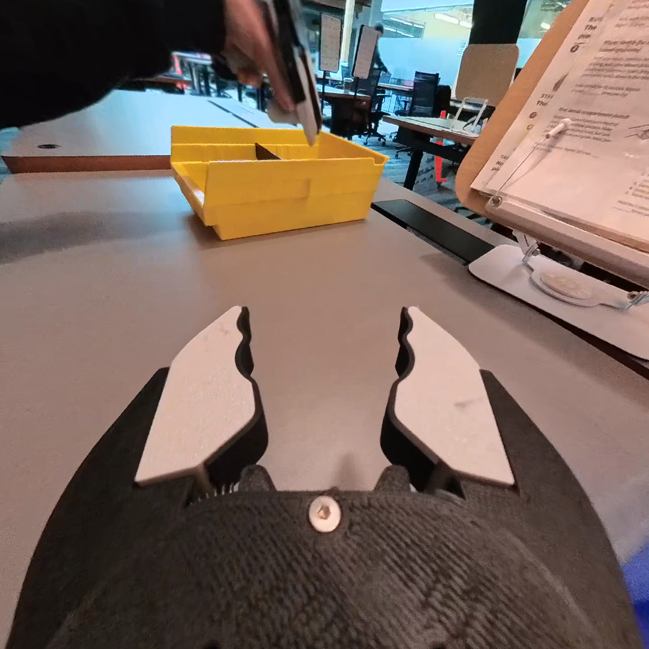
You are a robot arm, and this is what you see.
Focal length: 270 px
The camera sees the tilted document holder at 472,165 at a depth of 33.9cm.
A straight line from the surface at 432,253 to the yellow bin at 281,196 would be 24.6cm long.
From the lens, the yellow bin at 281,196 is about 37.9cm away.
In this photo, of the surface at 138,366 and the surface at 92,507, the more distant one is the surface at 138,366.
Depth-wise, of the surface at 623,131 and the surface at 12,182, the nearer is the surface at 623,131.
